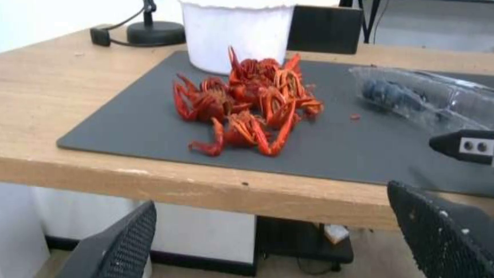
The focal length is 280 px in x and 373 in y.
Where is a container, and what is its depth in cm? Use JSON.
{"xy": [253, 24], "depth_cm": 45.2}
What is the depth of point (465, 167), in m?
0.29
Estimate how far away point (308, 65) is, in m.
0.58
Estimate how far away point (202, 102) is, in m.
0.33
